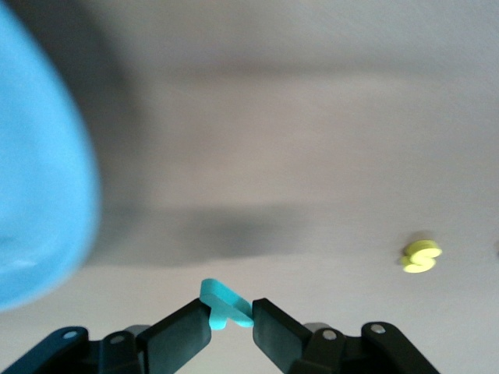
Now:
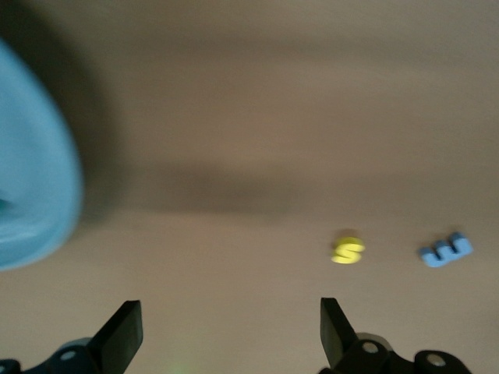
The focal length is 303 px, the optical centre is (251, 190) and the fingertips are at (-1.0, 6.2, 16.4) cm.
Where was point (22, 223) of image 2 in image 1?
[15, 248]
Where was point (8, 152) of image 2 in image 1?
out of view
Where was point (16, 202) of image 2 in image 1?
[7, 220]
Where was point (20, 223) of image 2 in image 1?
[13, 248]
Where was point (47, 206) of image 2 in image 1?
[52, 224]
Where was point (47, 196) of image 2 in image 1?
[51, 211]
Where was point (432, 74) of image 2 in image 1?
out of view
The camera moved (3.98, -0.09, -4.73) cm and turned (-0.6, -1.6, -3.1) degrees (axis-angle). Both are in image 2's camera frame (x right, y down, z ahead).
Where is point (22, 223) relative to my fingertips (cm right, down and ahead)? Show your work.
Same point in image 1: (15, 248)
Lens distortion: small
Without the rotation = (15, 248) rotated by (0.6, 1.6, 3.1) degrees = (26, 231)
Disparity in y = 231 - 223 = 8 px, too small to triangulate
Depth by eye ≈ 20.8 cm
Right of the camera ≈ -16.0 cm
Down from the camera ≈ 2.3 cm
From the fingertips = (right, down, depth) - fingertips = (-16.0, 2.3, 20.8) - (-1.0, 6.2, 16.4) = (-15.0, -3.9, 4.4) cm
Between the fingers? no
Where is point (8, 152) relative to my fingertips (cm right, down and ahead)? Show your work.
Same point in image 1: out of view, so can't triangulate
Depth by eye ≈ 17.9 cm
Right of the camera ≈ -14.6 cm
Down from the camera ≈ -2.3 cm
From the fingertips = (right, down, depth) - fingertips = (-14.6, -2.3, 17.9) - (-1.0, 6.2, 16.4) = (-13.6, -8.5, 1.5) cm
Between the fingers? no
